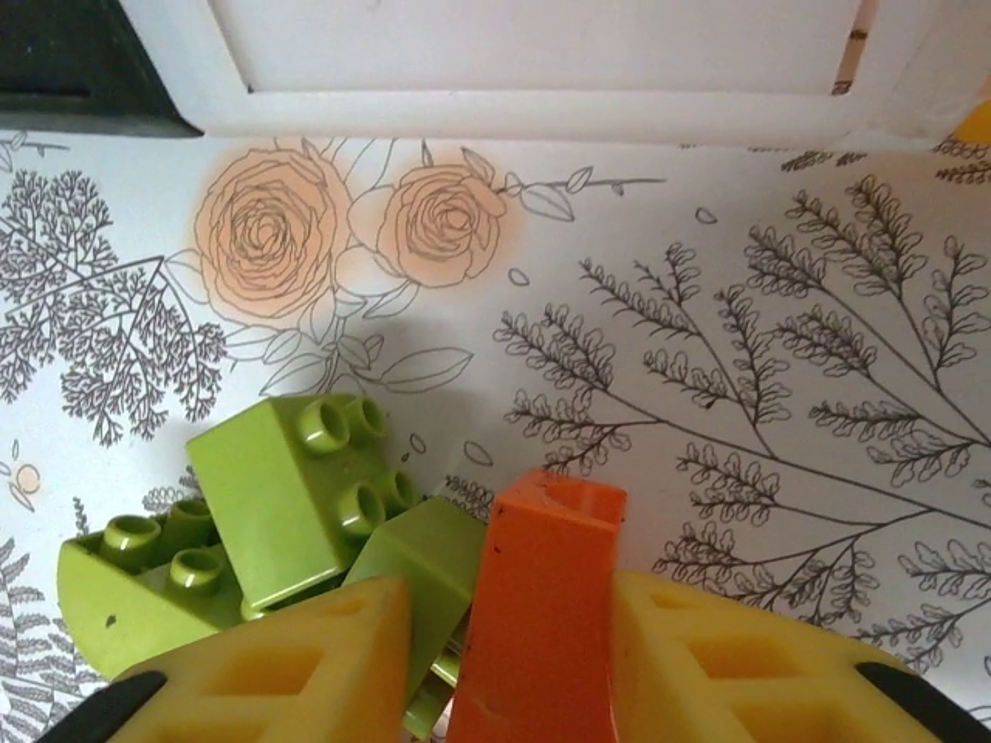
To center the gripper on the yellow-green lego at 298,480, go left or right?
left

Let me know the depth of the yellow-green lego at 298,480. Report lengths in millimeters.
99 mm

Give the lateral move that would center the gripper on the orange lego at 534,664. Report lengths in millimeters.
right by 4 mm

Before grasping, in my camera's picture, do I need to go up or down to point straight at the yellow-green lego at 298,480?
up

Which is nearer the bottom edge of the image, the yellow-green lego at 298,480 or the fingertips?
the fingertips

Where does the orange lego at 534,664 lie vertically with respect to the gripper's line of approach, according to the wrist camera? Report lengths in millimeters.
down by 4 mm

